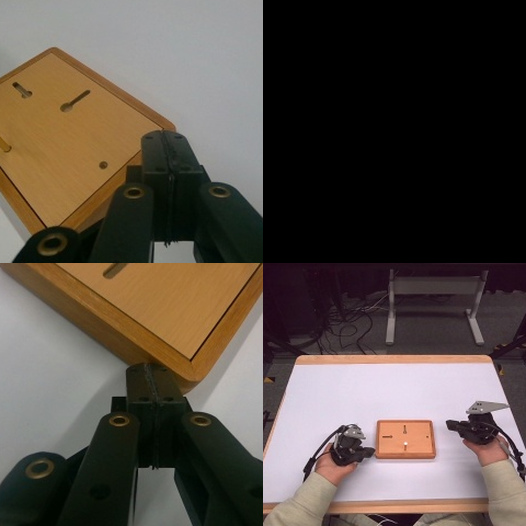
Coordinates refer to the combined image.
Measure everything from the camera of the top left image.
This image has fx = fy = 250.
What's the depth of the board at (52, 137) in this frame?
195 mm

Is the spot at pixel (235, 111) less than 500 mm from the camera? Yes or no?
yes

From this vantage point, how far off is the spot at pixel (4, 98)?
228 mm

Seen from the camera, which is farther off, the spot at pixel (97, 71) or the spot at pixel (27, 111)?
the spot at pixel (97, 71)

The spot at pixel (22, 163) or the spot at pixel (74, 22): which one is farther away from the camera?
the spot at pixel (74, 22)

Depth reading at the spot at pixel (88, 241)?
62 mm

